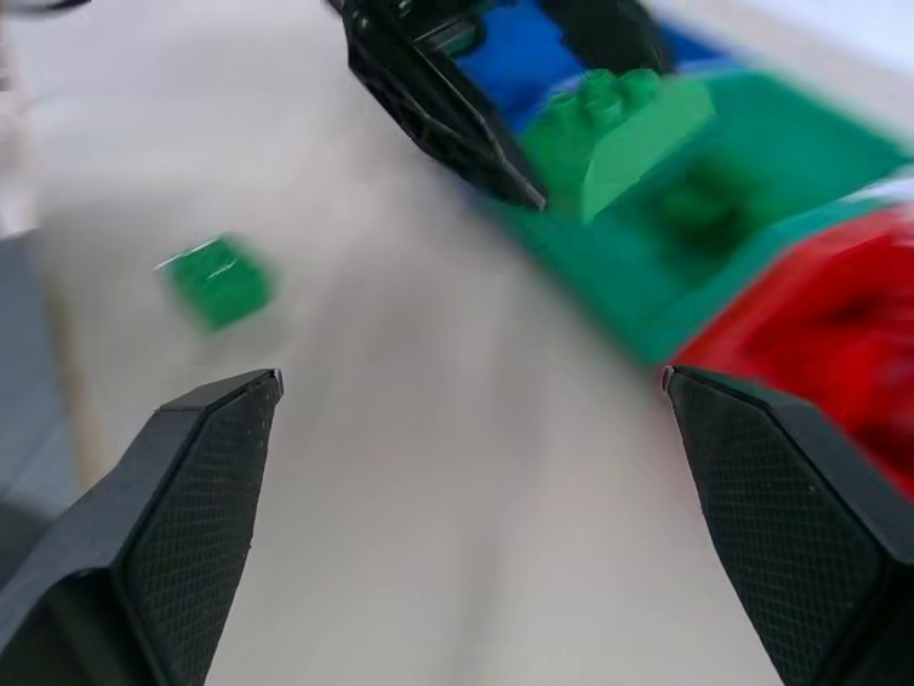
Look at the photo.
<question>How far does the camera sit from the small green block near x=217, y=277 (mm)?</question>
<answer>222 mm.</answer>
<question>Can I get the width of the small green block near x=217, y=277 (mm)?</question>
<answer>32 mm.</answer>
